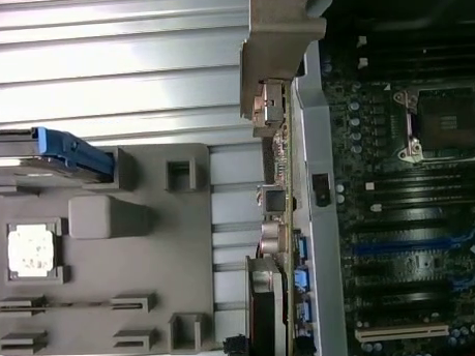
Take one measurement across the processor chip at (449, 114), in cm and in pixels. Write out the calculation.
Physical size ≈ 5.2 cm
Opposite edges: (449, 94), (449, 148)
Size in the image = 148 - 94 = 54 px
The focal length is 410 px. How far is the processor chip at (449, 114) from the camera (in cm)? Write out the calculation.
Distance from the camera = focal length · physical size / size in the image = 410 · 5.2 / 54 = 39.5 cm
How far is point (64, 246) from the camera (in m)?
0.408
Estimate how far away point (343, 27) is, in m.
0.376
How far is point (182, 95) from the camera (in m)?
0.412
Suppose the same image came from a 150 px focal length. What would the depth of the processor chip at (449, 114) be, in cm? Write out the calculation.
Distance from the camera = focal length · physical size / size in the image = 150 · 5.2 / 54 = 14.4 cm
